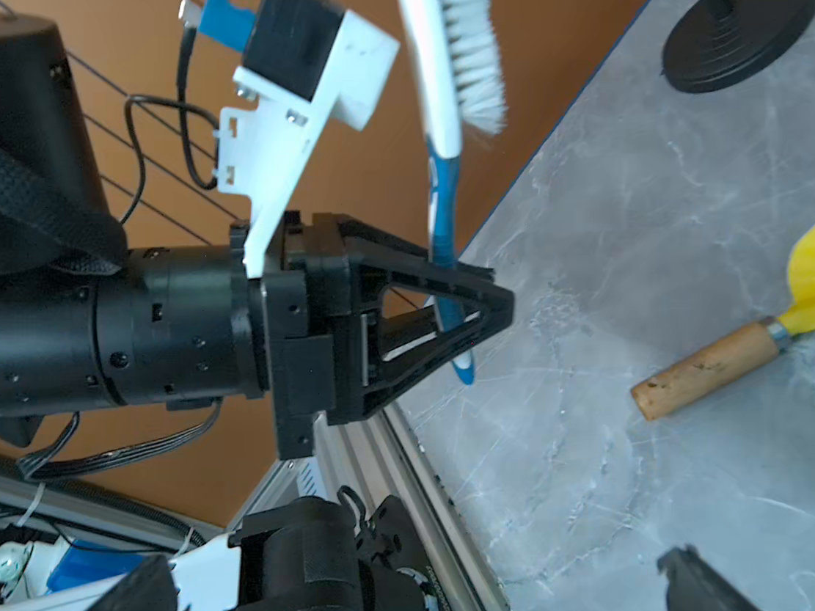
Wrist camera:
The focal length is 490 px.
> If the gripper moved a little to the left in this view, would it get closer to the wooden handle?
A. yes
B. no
B.
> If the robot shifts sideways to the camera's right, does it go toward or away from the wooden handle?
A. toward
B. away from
A.
